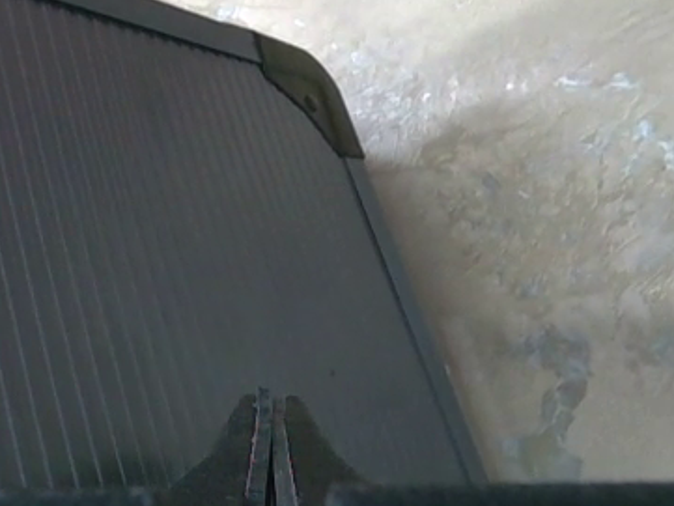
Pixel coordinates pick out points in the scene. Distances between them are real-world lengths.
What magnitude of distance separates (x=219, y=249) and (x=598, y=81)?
0.146 meters

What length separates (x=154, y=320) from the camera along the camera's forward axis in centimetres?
18.9

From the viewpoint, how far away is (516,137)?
11.75 inches

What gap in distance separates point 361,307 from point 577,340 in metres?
0.077

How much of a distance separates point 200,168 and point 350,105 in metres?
0.130

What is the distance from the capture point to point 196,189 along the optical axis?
0.224 m

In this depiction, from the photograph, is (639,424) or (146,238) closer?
(146,238)

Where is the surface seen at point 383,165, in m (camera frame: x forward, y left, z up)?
(0.335, -0.019, 0.036)

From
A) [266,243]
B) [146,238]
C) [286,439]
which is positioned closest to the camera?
[286,439]

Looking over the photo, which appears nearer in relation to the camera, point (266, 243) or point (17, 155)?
point (17, 155)

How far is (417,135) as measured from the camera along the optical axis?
1.064 ft

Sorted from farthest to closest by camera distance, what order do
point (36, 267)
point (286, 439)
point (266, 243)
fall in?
1. point (266, 243)
2. point (36, 267)
3. point (286, 439)

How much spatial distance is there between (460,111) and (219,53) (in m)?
0.099

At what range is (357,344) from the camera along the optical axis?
0.844ft

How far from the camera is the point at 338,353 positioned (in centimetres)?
24.8

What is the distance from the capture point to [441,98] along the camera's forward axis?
31.8 centimetres

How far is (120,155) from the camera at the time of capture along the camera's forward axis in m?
0.203

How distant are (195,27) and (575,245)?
0.149m

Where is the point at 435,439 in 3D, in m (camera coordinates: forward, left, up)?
(0.268, -0.031, -0.060)

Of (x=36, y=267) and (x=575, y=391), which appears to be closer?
(x=36, y=267)

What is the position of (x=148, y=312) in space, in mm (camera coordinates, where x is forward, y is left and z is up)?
(189, 44, -14)

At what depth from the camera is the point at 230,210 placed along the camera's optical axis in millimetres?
233

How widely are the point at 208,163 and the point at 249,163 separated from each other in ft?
0.068
